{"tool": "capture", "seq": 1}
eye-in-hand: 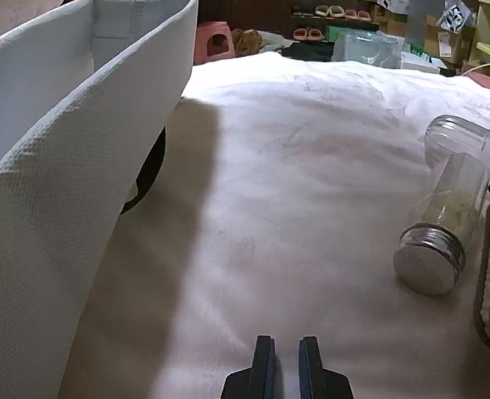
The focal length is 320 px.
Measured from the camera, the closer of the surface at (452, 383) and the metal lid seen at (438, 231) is the surface at (452, 383).
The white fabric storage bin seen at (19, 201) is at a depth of 0.06 m.
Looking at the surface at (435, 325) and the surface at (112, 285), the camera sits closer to the surface at (435, 325).
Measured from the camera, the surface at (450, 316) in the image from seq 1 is 0.10 m away.
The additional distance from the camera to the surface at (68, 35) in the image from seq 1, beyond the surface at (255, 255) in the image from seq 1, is 0.07 m.
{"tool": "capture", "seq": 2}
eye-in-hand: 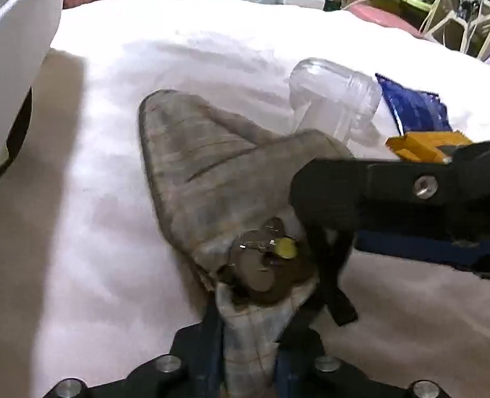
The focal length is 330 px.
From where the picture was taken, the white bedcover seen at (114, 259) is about 0.13 m away.
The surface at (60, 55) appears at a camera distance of 0.22 m.
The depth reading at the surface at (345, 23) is 0.41 m.
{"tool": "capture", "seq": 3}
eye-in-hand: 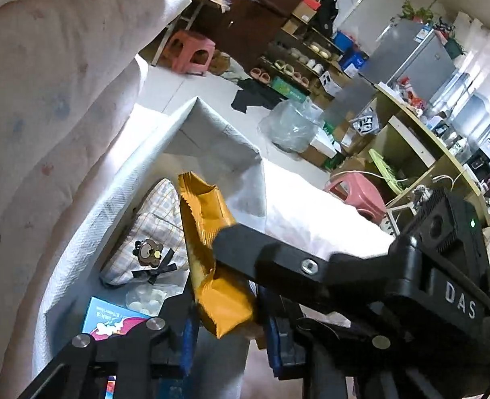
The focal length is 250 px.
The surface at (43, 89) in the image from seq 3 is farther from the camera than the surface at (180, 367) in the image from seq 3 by 0.03 m.
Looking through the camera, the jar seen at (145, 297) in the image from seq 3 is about 0.19 m away.
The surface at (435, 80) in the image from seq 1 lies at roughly 0.38 m from the camera.
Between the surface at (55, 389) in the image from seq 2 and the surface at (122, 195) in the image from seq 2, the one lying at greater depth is the surface at (122, 195) in the image from seq 2.
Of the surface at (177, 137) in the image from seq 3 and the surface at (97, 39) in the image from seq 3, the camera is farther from the surface at (177, 137) in the image from seq 3.
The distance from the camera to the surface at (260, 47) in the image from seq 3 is 1.80 m.
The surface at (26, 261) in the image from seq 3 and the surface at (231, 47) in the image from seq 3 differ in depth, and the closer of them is the surface at (26, 261) in the image from seq 3.
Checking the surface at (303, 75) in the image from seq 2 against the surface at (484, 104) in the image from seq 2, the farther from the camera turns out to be the surface at (484, 104) in the image from seq 2.
